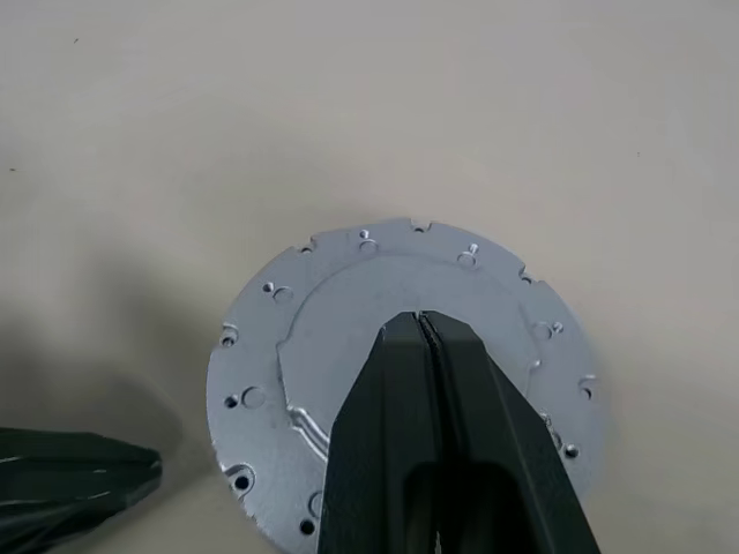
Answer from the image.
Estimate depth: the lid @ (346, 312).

roughly 4.2 inches

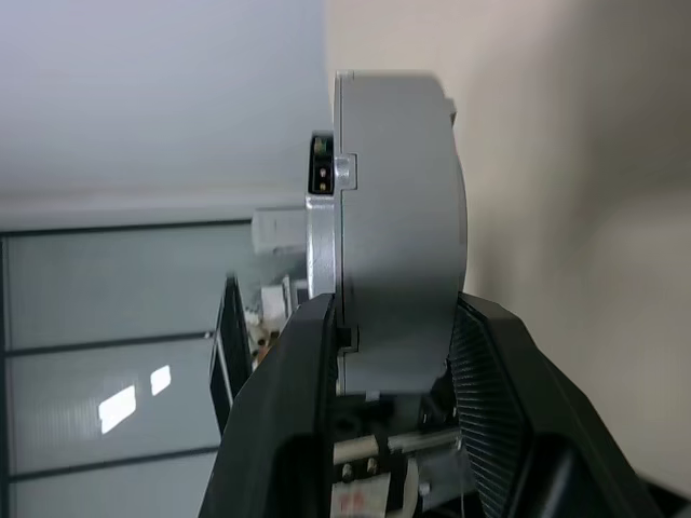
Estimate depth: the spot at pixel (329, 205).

roughly 3.9 inches

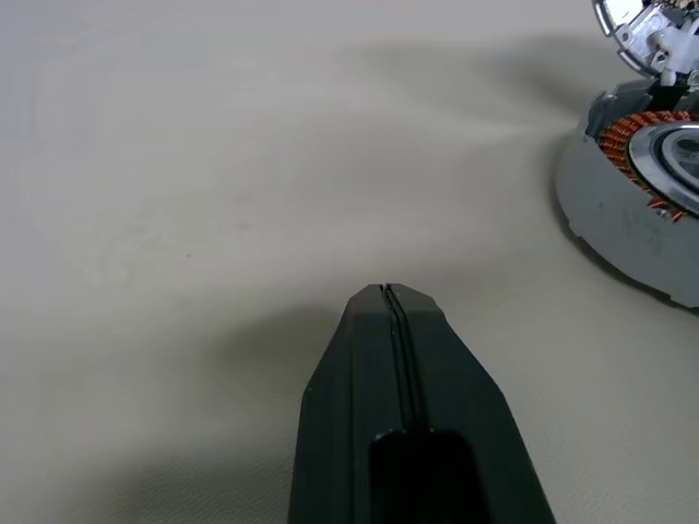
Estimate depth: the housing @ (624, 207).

roughly 4.5 inches

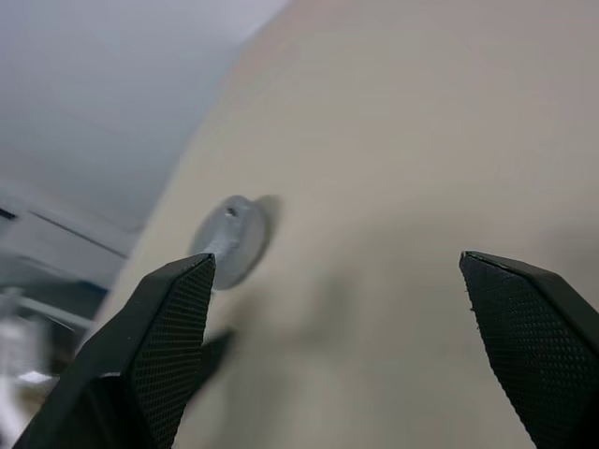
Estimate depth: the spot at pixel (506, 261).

roughly 3.4 inches

